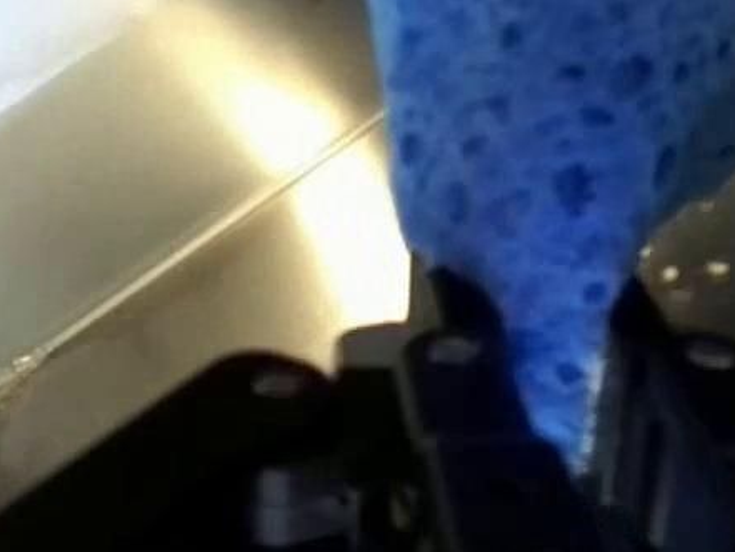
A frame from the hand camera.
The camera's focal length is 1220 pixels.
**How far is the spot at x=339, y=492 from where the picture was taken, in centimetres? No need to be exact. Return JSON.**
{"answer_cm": 12}

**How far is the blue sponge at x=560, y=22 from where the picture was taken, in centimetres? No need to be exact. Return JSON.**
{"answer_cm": 14}

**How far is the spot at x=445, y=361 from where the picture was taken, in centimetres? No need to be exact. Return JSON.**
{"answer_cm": 13}

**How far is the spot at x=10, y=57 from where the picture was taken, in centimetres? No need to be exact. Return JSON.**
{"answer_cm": 24}

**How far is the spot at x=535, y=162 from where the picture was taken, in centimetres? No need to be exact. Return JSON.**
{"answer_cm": 15}

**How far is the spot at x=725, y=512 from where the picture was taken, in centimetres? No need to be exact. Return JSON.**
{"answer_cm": 11}

